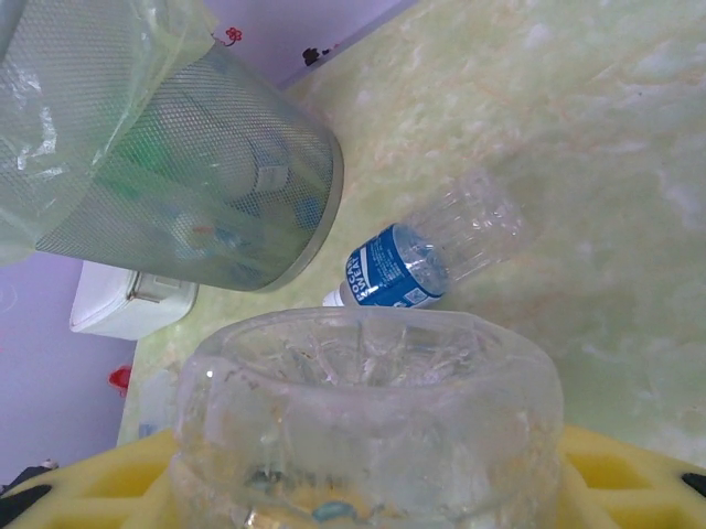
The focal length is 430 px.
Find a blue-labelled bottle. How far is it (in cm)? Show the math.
Location: (469, 230)
Edges: (399, 223), (445, 293)
Size in the image = √((445 - 399)² + (293 - 223)²) = 84 px
Real size ≈ 5.9 cm
Distance = focal length · real size / size in the image = 430 · 5.9 / 84 = 30.2 cm
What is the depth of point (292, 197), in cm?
39.4
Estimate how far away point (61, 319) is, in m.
0.666
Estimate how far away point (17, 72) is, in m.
0.225
